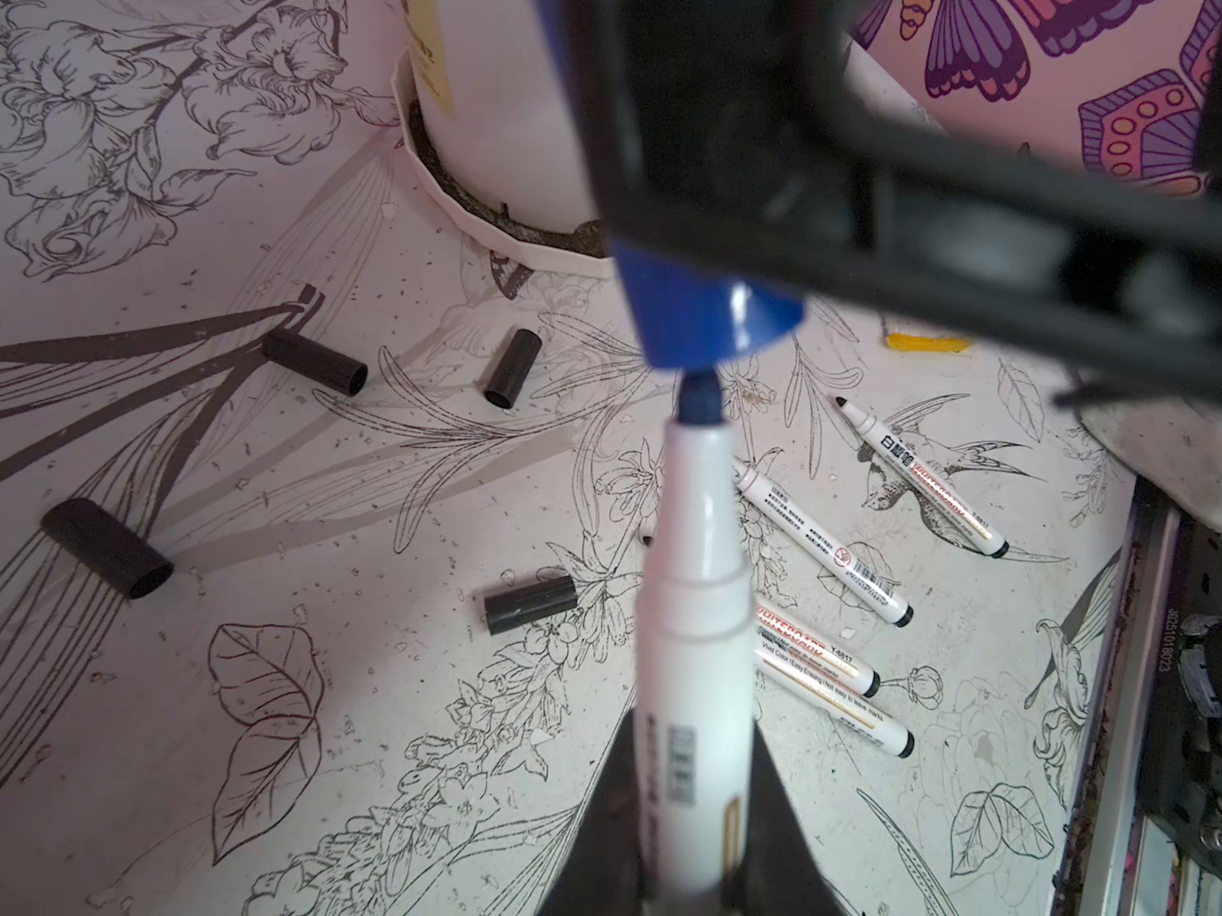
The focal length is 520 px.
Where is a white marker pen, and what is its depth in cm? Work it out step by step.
Pixel: (983, 536)
Endpoints: (839, 397), (1003, 555)
Span in the image = √((1003 - 839)² + (555 - 397)²) = 228 px
Actual span ≈ 12.6 cm
Distance = focal length × actual span / span in the image = 520 × 12.6 / 228 = 28.7 cm
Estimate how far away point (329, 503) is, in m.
0.199
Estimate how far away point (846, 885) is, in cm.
21.8
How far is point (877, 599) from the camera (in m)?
0.256
